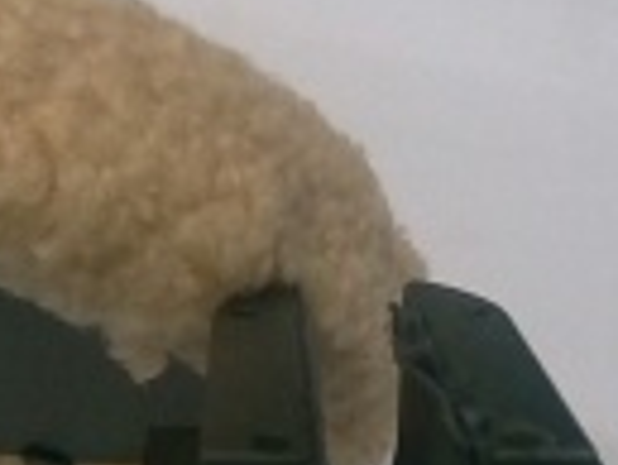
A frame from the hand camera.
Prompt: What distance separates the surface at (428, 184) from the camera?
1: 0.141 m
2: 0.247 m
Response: 2

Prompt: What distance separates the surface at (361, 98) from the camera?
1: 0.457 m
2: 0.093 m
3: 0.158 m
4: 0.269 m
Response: 4

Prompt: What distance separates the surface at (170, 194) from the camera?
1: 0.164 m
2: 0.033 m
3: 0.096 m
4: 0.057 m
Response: 3

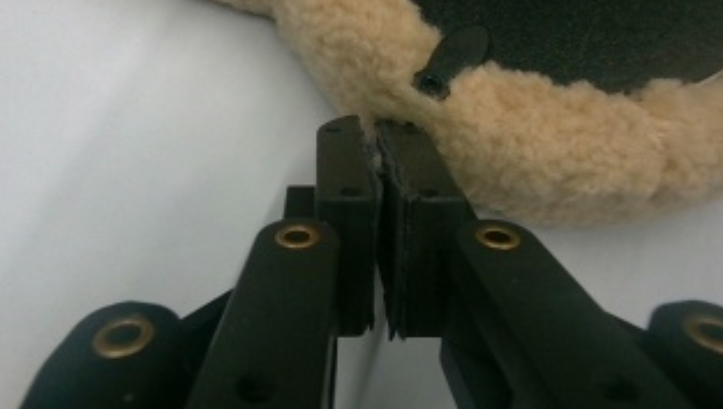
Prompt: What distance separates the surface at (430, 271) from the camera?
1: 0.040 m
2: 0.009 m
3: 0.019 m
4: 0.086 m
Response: 4

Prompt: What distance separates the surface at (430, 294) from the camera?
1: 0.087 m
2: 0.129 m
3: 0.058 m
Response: 1

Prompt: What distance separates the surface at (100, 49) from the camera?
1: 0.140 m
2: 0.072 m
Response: 1

